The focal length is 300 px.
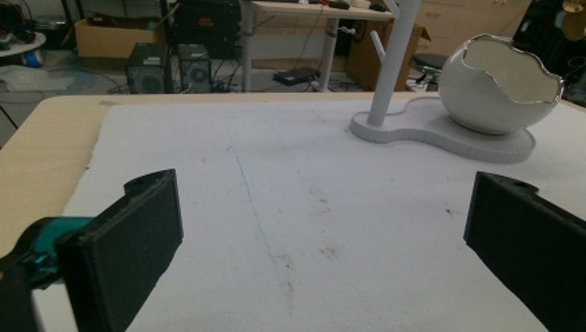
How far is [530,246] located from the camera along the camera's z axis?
6.7 cm

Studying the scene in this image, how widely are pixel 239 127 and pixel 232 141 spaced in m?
0.034

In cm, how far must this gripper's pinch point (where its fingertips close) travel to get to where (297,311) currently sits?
10.0

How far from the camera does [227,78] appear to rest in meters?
2.226

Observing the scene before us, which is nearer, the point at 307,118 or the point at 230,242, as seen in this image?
the point at 230,242

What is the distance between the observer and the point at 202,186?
25.8cm

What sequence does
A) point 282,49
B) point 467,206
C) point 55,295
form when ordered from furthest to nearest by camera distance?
point 282,49, point 467,206, point 55,295

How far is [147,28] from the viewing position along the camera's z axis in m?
2.164

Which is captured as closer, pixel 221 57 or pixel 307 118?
pixel 307 118

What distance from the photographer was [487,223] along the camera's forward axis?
0.081 meters

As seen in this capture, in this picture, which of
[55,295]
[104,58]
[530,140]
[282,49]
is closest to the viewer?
[55,295]

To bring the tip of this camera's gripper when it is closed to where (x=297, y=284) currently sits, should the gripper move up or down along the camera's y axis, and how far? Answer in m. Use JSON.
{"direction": "down", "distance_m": 0.068}

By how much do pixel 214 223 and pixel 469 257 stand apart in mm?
194

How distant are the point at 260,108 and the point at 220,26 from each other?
244.0 cm

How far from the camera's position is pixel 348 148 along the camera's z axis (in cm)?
34.0

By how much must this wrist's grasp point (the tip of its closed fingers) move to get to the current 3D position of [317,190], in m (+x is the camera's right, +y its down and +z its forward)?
(0.012, 0.014, 0.159)

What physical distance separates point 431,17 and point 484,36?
2.726 metres

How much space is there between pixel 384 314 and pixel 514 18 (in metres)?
3.741

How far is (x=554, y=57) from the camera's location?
9.499 feet

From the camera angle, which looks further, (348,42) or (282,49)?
(348,42)

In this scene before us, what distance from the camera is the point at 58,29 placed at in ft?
7.858

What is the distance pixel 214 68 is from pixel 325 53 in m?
0.929

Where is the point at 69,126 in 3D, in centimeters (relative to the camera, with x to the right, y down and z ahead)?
(-26.1, -4.6, 34.8)

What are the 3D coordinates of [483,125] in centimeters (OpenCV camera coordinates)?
(23.5, -5.0, 36.9)

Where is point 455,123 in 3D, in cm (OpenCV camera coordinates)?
(21.7, -5.6, 40.0)

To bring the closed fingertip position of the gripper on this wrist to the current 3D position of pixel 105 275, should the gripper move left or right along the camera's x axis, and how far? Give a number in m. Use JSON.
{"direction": "left", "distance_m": 0.045}

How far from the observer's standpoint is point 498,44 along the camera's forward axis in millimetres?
389
